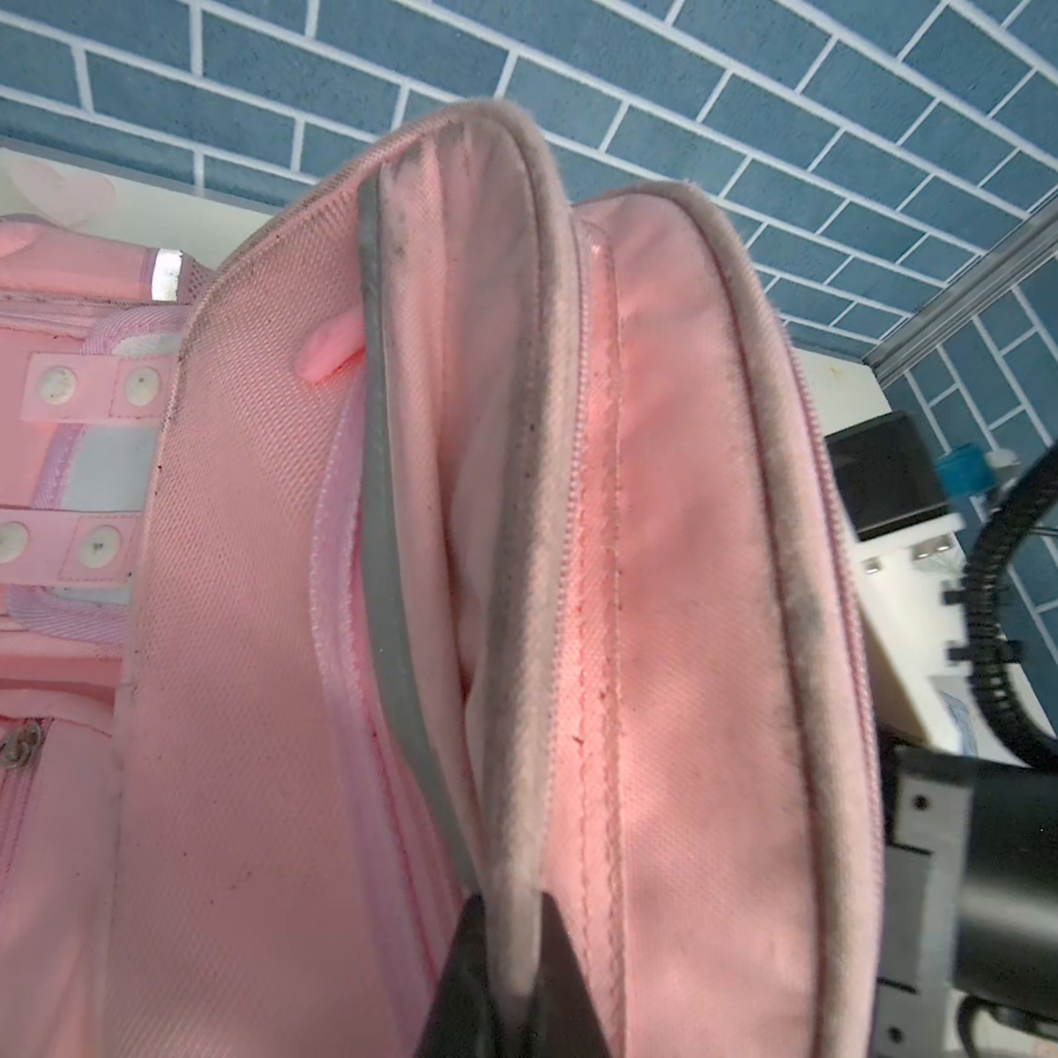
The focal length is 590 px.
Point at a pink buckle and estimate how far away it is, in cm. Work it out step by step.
Location: (48, 548)
Edges: (47, 586), (50, 511)
Size in the image = √((50 − 47)² + (586 − 511)²) = 75 px
Physical size ≈ 3.0 cm
Distance from the camera = focal length × physical size ÷ size in the image = 590 × 3.0 ÷ 75 = 23.6 cm
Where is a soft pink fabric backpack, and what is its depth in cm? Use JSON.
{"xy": [448, 545], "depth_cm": 10.9}
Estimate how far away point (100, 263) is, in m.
0.29
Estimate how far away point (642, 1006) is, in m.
0.10
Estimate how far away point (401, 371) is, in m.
0.11
